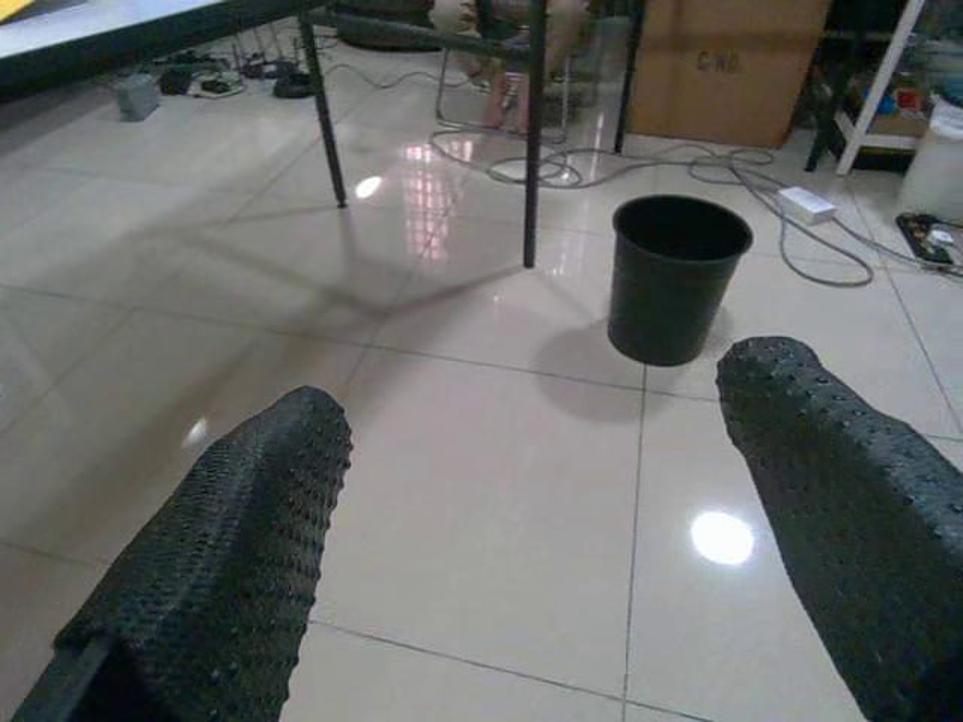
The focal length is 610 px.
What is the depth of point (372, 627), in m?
0.806
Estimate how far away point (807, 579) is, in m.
0.077
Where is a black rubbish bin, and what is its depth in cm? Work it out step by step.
Position in the image: (650, 312)
Endpoints: (612, 277), (726, 283)
Span in pixels = sqrt((726 - 612)^2 + (283 - 277)^2) = 114 px
Actual span: about 19.4 cm
Distance from the camera = focal length * actual span / span in pixels = 610 * 19.4 / 114 = 103.8 cm
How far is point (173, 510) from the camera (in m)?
0.067
